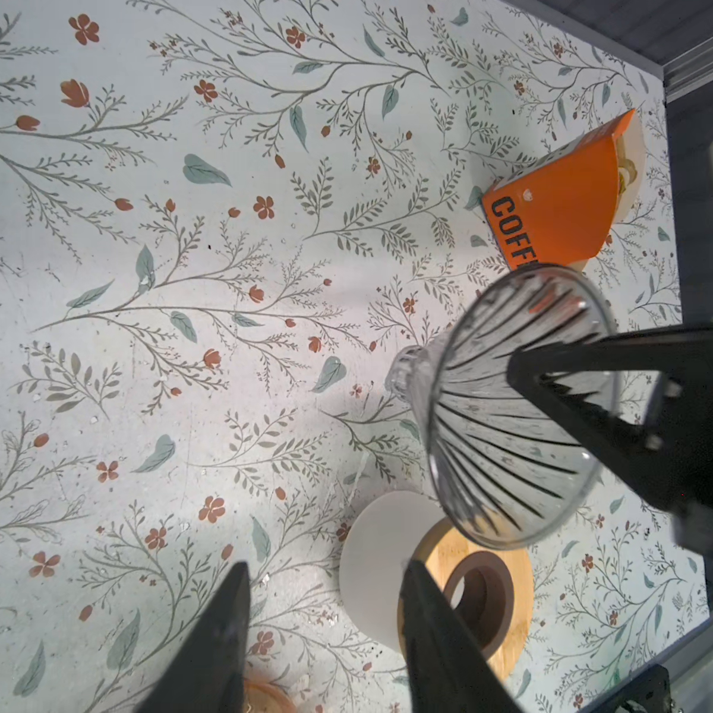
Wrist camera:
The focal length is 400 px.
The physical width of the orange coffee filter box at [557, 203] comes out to 8.2 centimeters.
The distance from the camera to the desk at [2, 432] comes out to 21.9 centimeters.
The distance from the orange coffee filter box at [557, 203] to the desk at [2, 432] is 42.4 centimeters.
